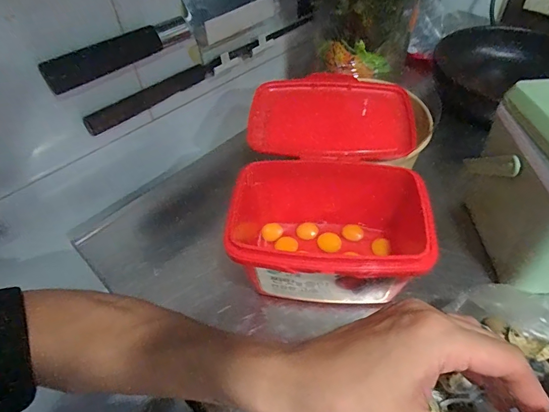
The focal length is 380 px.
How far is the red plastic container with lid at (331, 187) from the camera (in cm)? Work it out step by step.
Opposite edges: (330, 74), (330, 304)
True span across the view ≈ 22.3 cm
Span in the image = 304 - 74 = 230 px
Distance = focal length * true span / span in the image = 380 * 22.3 / 230 = 36.8 cm
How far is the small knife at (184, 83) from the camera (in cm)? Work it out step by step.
Opposite edges: (86, 128), (311, 16)
True span across the view ≈ 29.4 cm
Span in the image = sqrt((311 - 86)^2 + (128 - 16)^2) = 251 px
Distance = focal length * true span / span in the image = 380 * 29.4 / 251 = 44.5 cm
